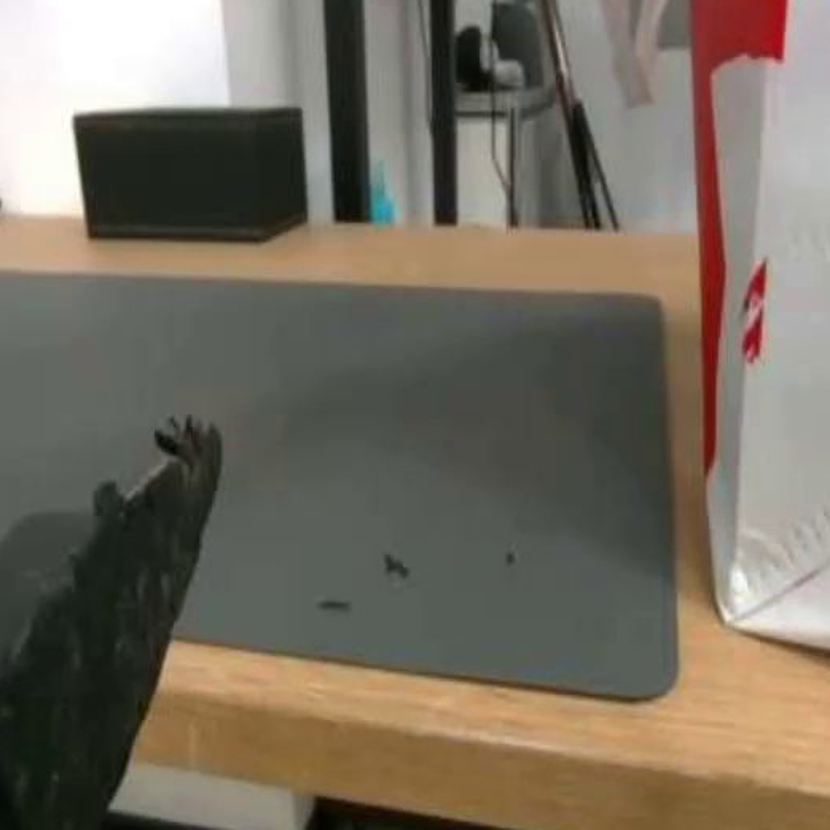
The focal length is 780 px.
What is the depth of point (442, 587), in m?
0.290
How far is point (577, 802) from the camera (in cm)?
23.1
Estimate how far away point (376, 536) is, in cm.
31.9
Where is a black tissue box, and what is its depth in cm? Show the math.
Location: (195, 176)
Edge pixels: (82, 175), (305, 175)
Size in pixels = 305 − 82 = 223 px
Real size ≈ 22.7 cm
Distance from the camera = focal length × real size / size in pixels = 780 × 22.7 / 223 = 79.4 cm
